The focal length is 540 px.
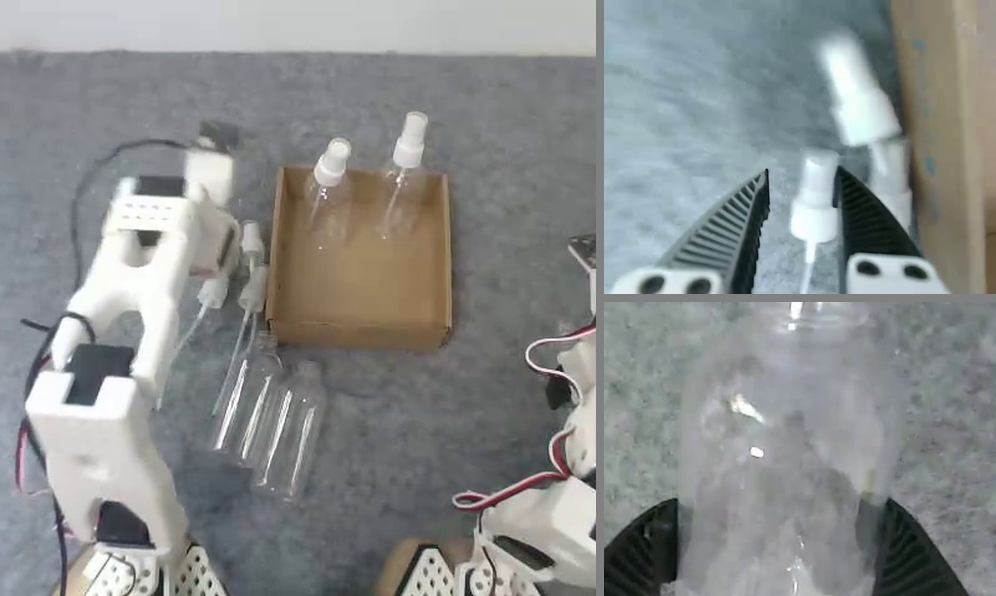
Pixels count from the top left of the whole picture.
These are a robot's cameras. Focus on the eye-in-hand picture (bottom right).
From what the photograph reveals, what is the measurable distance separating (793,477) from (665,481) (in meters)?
0.042

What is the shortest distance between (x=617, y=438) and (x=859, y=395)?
65mm

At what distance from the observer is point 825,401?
0.398ft

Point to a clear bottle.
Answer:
(793,404)

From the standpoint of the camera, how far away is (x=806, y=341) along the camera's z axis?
0.383ft

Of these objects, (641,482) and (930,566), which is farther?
(641,482)

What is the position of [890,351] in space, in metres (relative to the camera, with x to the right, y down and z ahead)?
(0.021, -0.023, 0.125)

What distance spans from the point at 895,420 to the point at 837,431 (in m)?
0.016

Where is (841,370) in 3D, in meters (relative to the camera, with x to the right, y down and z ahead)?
(0.009, -0.018, 0.120)

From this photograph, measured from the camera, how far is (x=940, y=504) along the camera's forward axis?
14.8 centimetres

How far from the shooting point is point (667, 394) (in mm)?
135

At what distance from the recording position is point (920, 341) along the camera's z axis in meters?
0.126

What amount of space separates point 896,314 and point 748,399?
39 millimetres

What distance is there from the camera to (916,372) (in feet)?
0.427

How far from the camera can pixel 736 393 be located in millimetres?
121

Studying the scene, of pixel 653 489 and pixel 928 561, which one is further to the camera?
pixel 653 489

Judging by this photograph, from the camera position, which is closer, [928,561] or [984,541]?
[928,561]

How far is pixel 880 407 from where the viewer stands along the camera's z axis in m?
0.125
